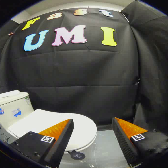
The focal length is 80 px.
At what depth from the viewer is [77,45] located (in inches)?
28.04

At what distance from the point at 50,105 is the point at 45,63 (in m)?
0.474

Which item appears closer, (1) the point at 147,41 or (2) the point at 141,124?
(1) the point at 147,41

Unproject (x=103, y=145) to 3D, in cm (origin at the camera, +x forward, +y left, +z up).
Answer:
(45.9, -13.9, -59.3)

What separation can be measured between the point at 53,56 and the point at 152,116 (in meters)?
1.223

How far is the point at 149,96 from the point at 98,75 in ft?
1.905

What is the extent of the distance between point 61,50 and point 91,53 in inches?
11.98

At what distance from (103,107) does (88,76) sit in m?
0.383

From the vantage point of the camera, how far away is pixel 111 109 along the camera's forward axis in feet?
2.524

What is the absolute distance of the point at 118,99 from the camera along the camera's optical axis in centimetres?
76.4

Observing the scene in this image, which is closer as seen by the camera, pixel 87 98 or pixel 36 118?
pixel 36 118

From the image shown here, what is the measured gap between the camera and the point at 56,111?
737 mm

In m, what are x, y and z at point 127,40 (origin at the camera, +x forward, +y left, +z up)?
(0.708, -0.495, 0.607)

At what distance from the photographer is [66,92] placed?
73.4 cm

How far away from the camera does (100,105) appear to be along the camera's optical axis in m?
0.759

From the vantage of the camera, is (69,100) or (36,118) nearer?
(36,118)

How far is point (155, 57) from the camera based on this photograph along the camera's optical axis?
0.499m

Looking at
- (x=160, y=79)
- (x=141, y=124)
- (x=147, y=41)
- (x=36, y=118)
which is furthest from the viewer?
(x=141, y=124)

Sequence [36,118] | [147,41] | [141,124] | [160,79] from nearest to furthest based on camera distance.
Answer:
1. [36,118]
2. [160,79]
3. [147,41]
4. [141,124]

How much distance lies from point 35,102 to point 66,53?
64.1cm

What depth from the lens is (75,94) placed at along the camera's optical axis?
74.0 centimetres

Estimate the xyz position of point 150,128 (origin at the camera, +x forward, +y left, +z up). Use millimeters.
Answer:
(486, -694, -552)

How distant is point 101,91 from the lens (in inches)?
29.50
